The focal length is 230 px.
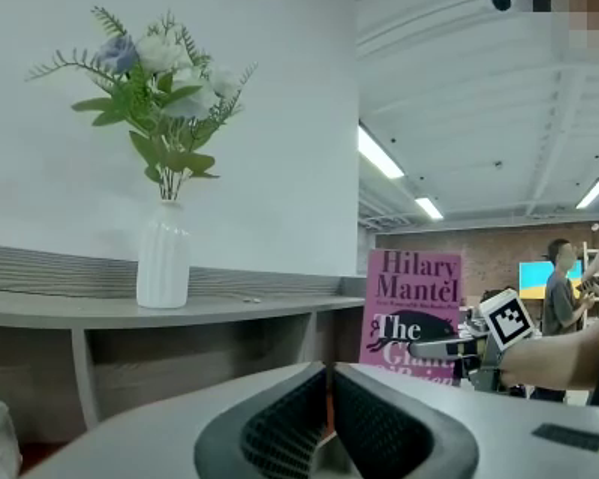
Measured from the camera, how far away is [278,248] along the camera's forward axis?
483mm

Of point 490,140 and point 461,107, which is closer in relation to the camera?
point 461,107

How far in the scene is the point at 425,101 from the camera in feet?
5.47

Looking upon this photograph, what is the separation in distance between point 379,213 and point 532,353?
3880mm

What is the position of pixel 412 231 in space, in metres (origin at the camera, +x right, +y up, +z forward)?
(2.156, 0.165, 4.030)

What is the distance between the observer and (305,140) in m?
0.57

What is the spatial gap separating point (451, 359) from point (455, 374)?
0.06 m

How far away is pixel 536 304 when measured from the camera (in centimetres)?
241.1

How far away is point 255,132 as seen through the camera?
0.46 m

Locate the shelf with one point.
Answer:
[75, 307]

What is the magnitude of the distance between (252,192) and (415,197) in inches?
131.77

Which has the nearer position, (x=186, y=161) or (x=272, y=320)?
(x=186, y=161)

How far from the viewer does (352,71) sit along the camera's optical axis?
79.3cm

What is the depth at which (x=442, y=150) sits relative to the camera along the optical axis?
2.30 metres

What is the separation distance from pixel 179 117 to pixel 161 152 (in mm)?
40

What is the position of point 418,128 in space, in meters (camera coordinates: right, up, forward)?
(1.189, 1.173, 2.030)

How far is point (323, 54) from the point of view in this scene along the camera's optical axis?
661 millimetres

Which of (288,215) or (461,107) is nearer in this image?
(288,215)
